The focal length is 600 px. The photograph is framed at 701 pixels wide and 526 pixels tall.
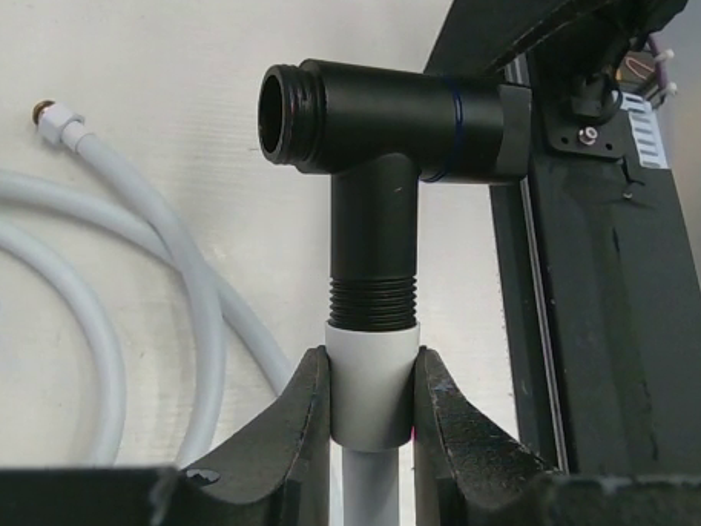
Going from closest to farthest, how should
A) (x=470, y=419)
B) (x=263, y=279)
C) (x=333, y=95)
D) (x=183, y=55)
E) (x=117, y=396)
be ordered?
(x=470, y=419) → (x=333, y=95) → (x=117, y=396) → (x=263, y=279) → (x=183, y=55)

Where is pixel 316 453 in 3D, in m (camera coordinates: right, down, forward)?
(-0.005, 0.027, 0.084)

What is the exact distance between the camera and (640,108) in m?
0.506

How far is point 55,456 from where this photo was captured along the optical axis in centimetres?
30.6

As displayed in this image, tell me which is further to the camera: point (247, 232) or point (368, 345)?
point (247, 232)

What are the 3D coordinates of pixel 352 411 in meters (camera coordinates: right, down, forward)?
(0.000, 0.034, 0.135)

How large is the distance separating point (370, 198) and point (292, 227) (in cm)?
25.7

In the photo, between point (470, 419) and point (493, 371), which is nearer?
point (470, 419)

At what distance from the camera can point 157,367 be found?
13.17 inches

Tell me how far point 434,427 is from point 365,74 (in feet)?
0.258

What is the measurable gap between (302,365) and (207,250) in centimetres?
25.1

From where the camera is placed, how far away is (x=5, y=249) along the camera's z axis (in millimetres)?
339

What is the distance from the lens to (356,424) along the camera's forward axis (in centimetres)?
13.5

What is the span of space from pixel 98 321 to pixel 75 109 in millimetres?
141

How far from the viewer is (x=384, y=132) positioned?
13.3 cm

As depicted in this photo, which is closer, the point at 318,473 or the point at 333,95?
the point at 318,473

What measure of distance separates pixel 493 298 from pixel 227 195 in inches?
7.34

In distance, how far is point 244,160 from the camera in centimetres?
39.8

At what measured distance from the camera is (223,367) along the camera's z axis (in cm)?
33.5

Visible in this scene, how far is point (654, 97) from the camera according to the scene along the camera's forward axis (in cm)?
51.4

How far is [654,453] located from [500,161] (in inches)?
12.70

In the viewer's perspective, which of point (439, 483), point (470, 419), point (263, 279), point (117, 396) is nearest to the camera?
point (439, 483)

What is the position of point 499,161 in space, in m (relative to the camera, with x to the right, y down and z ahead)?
(0.037, -0.025, 0.148)
